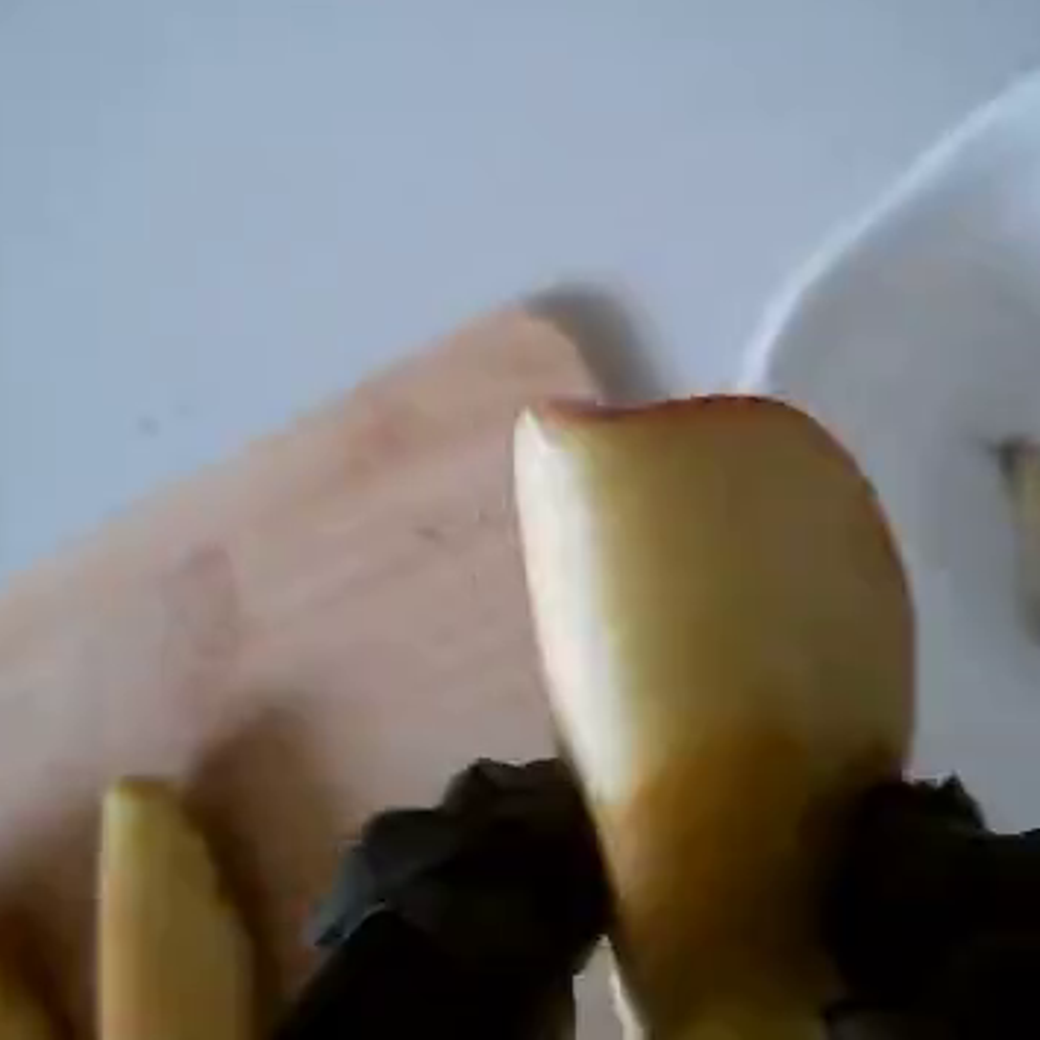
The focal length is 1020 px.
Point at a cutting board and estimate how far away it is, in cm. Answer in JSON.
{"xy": [315, 630], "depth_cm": 23.4}
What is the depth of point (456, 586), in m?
0.229
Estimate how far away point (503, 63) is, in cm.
25.6
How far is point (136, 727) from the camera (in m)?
0.238
